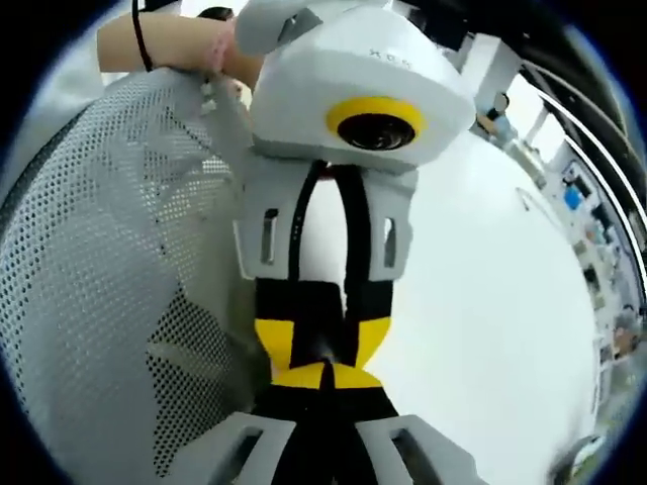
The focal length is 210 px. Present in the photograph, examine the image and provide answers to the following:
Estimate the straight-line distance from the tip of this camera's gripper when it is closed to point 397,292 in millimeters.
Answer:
78

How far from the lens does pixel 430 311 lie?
175 millimetres

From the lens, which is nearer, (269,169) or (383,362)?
(269,169)

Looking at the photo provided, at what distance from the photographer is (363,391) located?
75 millimetres

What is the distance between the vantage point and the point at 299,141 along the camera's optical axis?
69 millimetres

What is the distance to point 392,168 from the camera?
0.289 feet

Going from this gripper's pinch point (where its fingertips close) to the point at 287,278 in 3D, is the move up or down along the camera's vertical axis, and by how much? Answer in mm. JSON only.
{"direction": "up", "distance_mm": 47}

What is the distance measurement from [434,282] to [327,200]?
138 mm

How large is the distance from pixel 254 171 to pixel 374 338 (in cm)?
11.0

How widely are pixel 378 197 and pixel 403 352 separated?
12.2 centimetres

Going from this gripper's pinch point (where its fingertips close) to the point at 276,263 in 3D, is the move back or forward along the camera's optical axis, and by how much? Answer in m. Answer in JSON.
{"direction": "back", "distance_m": 0.028}

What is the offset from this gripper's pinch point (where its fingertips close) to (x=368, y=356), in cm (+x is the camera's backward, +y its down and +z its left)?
(0.8, 0.2, -1.6)

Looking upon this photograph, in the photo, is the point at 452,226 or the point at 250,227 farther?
the point at 452,226

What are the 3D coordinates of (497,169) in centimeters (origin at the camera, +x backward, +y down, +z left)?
(-46.6, -29.2, -55.0)

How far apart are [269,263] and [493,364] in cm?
24.0

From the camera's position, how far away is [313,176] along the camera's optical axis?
0.322ft

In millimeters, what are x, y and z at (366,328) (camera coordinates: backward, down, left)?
(-115, 38, -24)

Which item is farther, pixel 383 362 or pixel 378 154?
pixel 383 362

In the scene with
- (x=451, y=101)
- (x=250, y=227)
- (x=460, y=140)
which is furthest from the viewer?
(x=460, y=140)

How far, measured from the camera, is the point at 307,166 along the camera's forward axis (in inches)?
3.49

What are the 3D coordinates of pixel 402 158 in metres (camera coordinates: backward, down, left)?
(-0.073, -0.040, -0.031)

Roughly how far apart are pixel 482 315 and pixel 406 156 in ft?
0.680

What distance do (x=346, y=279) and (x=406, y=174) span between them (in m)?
0.068

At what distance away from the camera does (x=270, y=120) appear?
0.178 feet

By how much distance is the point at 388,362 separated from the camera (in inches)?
5.77

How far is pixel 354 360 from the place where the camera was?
119 millimetres

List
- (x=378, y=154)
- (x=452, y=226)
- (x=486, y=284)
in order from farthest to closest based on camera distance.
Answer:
(x=452, y=226) > (x=486, y=284) > (x=378, y=154)
